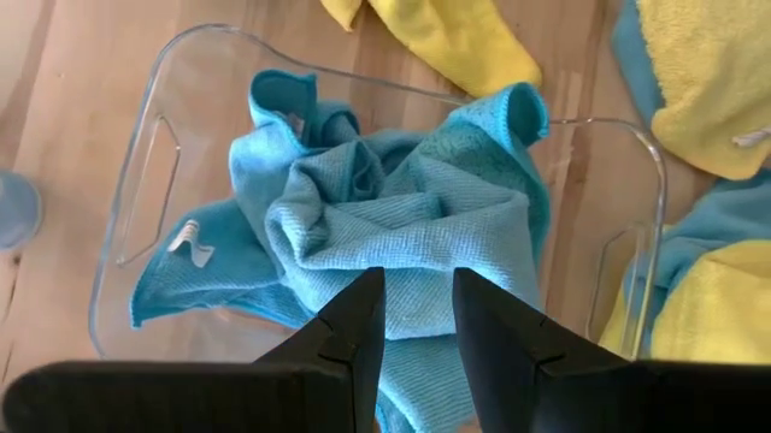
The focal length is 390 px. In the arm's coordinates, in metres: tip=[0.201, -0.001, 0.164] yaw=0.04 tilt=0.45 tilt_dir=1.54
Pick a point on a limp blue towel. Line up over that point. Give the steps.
Limp blue towel: at (418, 205)
Spot straight below the gripper: (405, 276)
Offset right in the image ~ 0.007 m
Offset up in the image ~ 0.034 m
Image right, in the arm's axes = (cos(yaw), sin(yaw)) = (cos(0.04), sin(0.04)) = (0.999, 0.040)
Image up, in the arm's axes = (-sin(yaw), cos(yaw)) = (-0.040, 0.999)
Move = offset right * image right + offset up * image up = 0.007 * (0.999, 0.040) + 0.034 * (-0.040, 0.999) = (0.006, 0.034) m
Goal = tip + move = (0.201, -0.001) + (0.006, 0.034) = (0.207, 0.033) m
Length of the move = sqrt(0.006**2 + 0.034**2) = 0.035 m
Lined up already (within 0.02 m)? 0.035 >= 0.02, so no
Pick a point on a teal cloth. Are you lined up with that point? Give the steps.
Teal cloth: at (628, 42)
Spot straight below the gripper: (405, 276)
Offset right in the image ~ 0.177 m
Offset up in the image ~ 0.169 m
Image right, in the arm's axes = (cos(yaw), sin(yaw)) = (cos(0.04), sin(0.04)) = (0.999, 0.040)
Image up, in the arm's axes = (-sin(yaw), cos(yaw)) = (-0.040, 0.999)
Move = offset right * image right + offset up * image up = 0.177 * (0.999, 0.040) + 0.169 * (-0.040, 0.999) = (0.170, 0.176) m
Goal = tip + move = (0.201, -0.001) + (0.170, 0.176) = (0.371, 0.175) m
Length of the move = sqrt(0.170**2 + 0.176**2) = 0.245 m
Lined up (within 0.02 m)? 0.245 >= 0.02, so no
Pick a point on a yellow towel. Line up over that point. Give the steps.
Yellow towel: at (453, 31)
Spot straight below the gripper: (405, 276)
Offset right in the image ~ 0.043 m
Offset up in the image ~ 0.171 m
Image right, in the arm's axes = (cos(yaw), sin(yaw)) = (cos(0.04), sin(0.04)) = (0.999, 0.040)
Image up, in the arm's axes = (-sin(yaw), cos(yaw)) = (-0.040, 0.999)
Move = offset right * image right + offset up * image up = 0.043 * (0.999, 0.040) + 0.171 * (-0.040, 0.999) = (0.036, 0.173) m
Goal = tip + move = (0.201, -0.001) + (0.036, 0.173) = (0.237, 0.172) m
Length of the move = sqrt(0.036**2 + 0.173**2) = 0.177 m
Lined up already (within 0.02 m)? 0.177 >= 0.02, so no
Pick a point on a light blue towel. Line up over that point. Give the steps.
Light blue towel: at (727, 220)
Spot straight below the gripper: (405, 276)
Offset right in the image ~ 0.230 m
Offset up in the image ~ 0.032 m
Image right, in the arm's axes = (cos(yaw), sin(yaw)) = (cos(0.04), sin(0.04)) = (0.999, 0.040)
Image up, in the arm's axes = (-sin(yaw), cos(yaw)) = (-0.040, 0.999)
Move = offset right * image right + offset up * image up = 0.230 * (0.999, 0.040) + 0.032 * (-0.040, 0.999) = (0.228, 0.041) m
Goal = tip + move = (0.201, -0.001) + (0.228, 0.041) = (0.429, 0.040) m
Length of the move = sqrt(0.228**2 + 0.041**2) = 0.232 m
Lined up already (within 0.02 m)? 0.232 >= 0.02, so no
